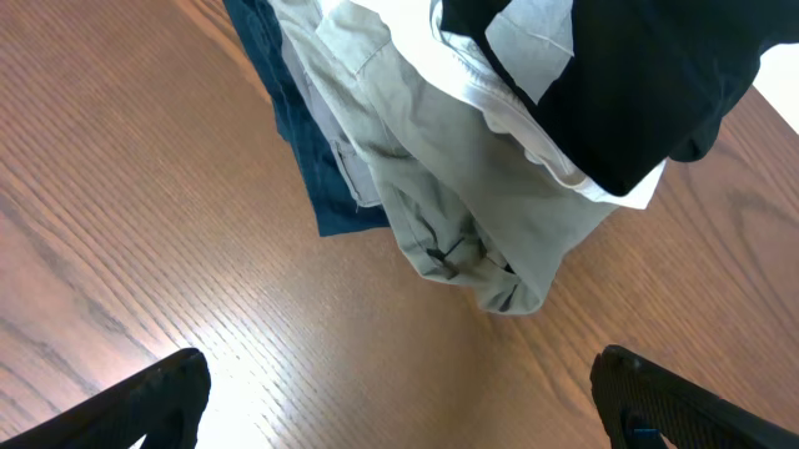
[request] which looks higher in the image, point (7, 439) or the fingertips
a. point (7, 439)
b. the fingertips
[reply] b
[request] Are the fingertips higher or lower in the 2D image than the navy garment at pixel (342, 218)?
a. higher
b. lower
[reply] b
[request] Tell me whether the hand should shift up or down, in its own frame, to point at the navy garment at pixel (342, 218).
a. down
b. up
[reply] a
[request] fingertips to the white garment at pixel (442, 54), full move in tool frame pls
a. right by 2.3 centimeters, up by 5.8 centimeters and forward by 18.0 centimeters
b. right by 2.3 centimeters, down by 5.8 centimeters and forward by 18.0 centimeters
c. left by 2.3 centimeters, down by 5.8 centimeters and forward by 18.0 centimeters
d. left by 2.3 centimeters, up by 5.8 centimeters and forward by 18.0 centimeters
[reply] a
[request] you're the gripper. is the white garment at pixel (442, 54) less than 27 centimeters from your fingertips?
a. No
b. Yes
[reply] b
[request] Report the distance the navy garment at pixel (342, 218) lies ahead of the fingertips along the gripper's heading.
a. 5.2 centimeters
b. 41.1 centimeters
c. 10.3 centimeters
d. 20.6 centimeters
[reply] d
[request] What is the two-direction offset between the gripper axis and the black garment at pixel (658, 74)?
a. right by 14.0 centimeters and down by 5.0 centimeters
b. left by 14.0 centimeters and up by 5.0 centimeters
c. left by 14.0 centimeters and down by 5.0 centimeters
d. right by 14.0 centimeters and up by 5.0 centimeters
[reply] d
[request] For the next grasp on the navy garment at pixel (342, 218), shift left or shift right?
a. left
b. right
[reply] a
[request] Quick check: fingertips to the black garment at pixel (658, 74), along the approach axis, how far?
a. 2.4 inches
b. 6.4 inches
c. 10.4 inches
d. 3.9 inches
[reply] b
